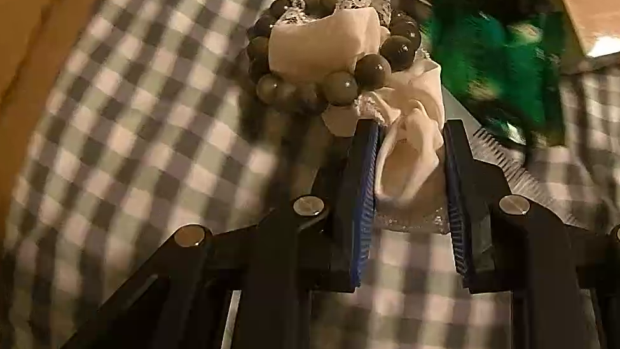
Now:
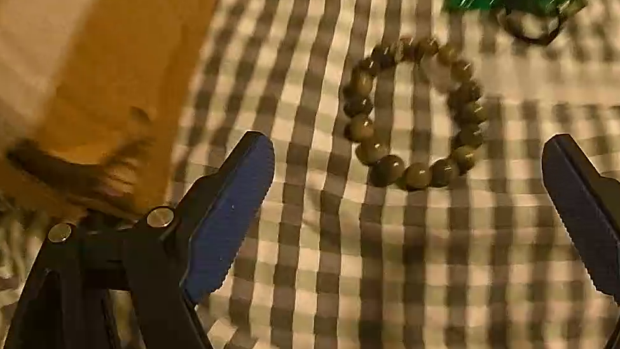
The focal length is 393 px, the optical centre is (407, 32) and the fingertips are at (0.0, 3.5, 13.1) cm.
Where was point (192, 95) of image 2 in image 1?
[28, 167]
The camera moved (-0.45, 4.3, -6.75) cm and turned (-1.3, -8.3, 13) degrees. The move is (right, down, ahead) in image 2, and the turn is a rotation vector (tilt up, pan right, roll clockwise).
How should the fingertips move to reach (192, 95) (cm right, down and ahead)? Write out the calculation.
Match in image 1: (28, 167)
Lens distortion: too large to triangulate
Estimated depth ≈ 17.6 cm
Right of the camera ≈ -10.9 cm
Down from the camera ≈ 3.2 cm
From the fingertips = (right, down, depth) − fingertips = (-10.9, 3.2, 17.6) − (0.0, 3.5, 13.1) = (-10.9, -0.3, 4.5) cm
Between the fingers? no
